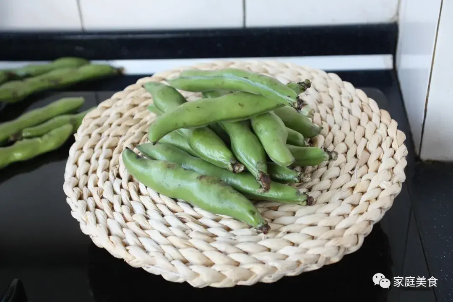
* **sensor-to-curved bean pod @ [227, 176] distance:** 0.611 metres.
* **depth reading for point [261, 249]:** 0.564 metres.
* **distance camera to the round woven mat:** 0.582 metres.
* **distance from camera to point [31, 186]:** 0.747 metres.
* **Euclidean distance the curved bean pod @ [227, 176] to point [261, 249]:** 0.078 metres.
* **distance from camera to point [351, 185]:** 0.615 metres.
